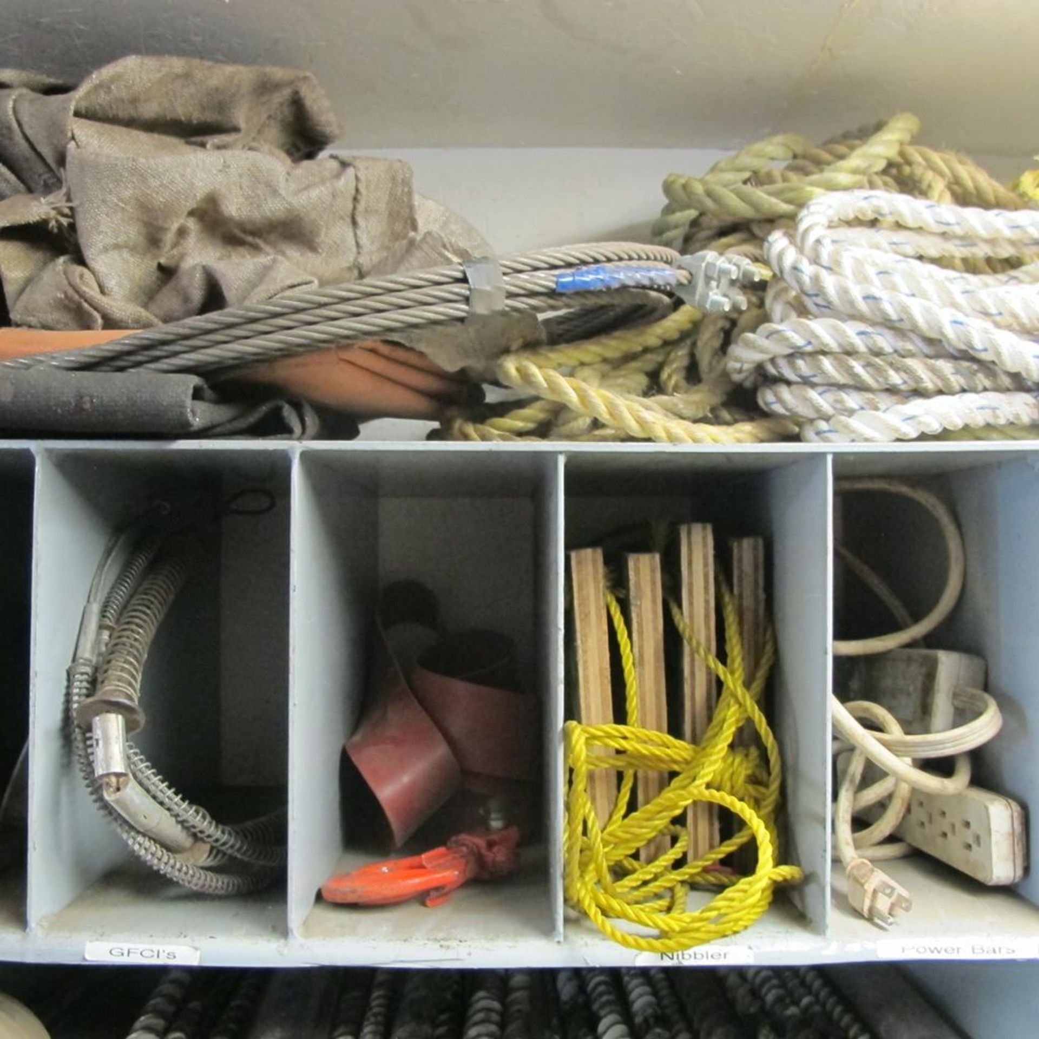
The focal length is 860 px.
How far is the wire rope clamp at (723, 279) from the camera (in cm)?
81.8
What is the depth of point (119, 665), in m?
0.801
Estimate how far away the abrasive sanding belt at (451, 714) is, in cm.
96.2
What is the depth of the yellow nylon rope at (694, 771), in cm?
79.1
